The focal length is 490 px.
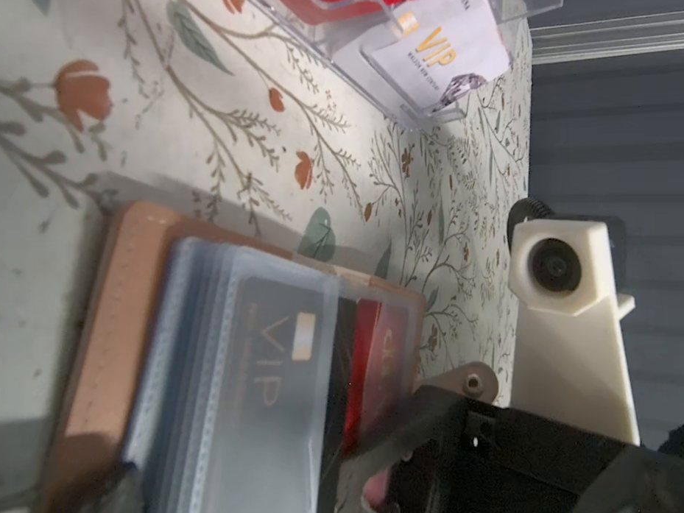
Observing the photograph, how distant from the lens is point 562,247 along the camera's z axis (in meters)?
0.185

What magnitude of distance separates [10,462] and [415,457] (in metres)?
0.141

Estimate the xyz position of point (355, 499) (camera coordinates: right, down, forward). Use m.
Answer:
(0.005, 0.069, 0.162)

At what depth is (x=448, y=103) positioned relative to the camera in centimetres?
23.3

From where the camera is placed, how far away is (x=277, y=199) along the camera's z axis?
0.154 m

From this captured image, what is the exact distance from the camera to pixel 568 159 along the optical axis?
0.712 m

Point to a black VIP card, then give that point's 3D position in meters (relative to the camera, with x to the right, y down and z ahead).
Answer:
[275, 368], at (-0.016, 0.025, 0.127)

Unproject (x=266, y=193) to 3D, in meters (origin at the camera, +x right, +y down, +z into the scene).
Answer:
(-0.022, -0.018, 0.148)

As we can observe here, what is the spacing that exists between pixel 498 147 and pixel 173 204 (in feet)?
1.349

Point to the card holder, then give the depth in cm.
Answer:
(95, 368), 10.1 cm

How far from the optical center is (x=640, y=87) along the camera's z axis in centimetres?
67.5

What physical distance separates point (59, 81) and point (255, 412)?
0.250 feet

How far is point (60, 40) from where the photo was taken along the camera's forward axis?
0.301 ft

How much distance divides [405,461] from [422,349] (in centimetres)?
9.1

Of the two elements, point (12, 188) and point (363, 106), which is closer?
point (12, 188)

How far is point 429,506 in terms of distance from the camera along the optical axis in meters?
0.194

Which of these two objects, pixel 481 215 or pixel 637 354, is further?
pixel 637 354

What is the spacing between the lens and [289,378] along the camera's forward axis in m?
0.132

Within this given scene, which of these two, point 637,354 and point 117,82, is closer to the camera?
point 117,82
